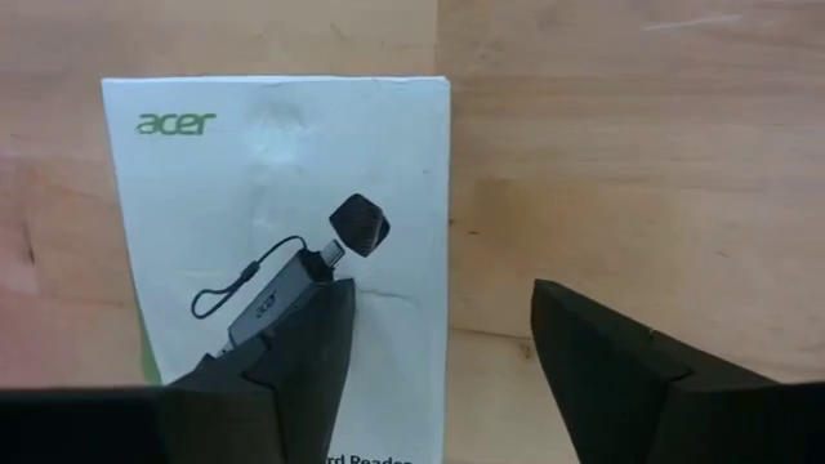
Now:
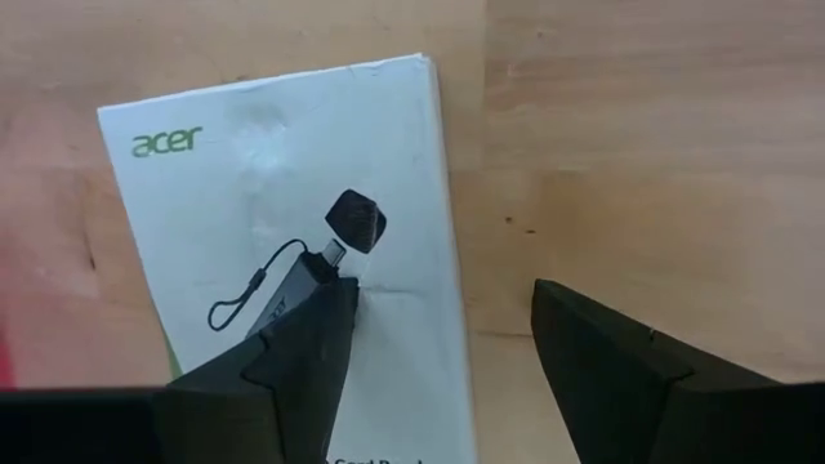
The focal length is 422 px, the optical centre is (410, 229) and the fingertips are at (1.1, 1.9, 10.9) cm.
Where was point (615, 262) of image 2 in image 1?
[549, 263]
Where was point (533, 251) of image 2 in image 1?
[476, 252]
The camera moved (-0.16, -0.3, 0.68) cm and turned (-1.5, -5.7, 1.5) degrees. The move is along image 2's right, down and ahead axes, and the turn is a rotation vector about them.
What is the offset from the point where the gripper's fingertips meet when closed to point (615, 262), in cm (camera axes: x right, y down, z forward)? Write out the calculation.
Same point in image 1: (549, 263)
Lens distortion: small, but there's too little parallax to triangulate reliably
Estimated depth ≈ 10.0 cm
Right of the camera = (x − centre x) × depth ÷ focal length = (615 − 410) × 10.0 ÷ 422 = 4.9 cm
Down from the camera = (y − centre y) × depth ÷ focal length = (262 − 229) × 10.0 ÷ 422 = 0.8 cm
From the fingertips = (right, down, depth) − fingertips = (4.9, 0.8, 10.0) − (1.1, 1.9, 10.9) = (3.8, -1.1, -0.9) cm
Would the fingertips close on that exact spot? maybe
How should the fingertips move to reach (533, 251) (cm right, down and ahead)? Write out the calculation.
Same point in image 1: (476, 252)
Lens distortion: small
With the camera's turn undone = (476, 252) rotated by (1.5, 5.7, -1.5) degrees = (520, 239)
Shift in x = 520 − 533 = -13 px
Pixels from centre = 520 − 410 = 110 px
Depth = (focal length × move right − pixels from centre × move ahead) ÷ shift = (422 × (-0.16) − 110 × 0.68) ÷ (-13) = (-67.52 − 74.8) ÷ (-13) = -142.32 ÷ (-13) = 10.9 cm
Right of the camera = (x − centre x) × depth ÷ focal length = (533 − 410) × 10.9 ÷ 422 = 3.2 cm
Down from the camera = (y − centre y) × depth ÷ focal length = (251 − 229) × 10.9 ÷ 422 = 0.6 cm
From the fingertips = (right, down, depth) − fingertips = (3.2, 0.6, 10.9) − (1.1, 1.9, 10.9) = (2.1, -1.3, 0.0) cm
Would the fingertips close on that exact spot? maybe
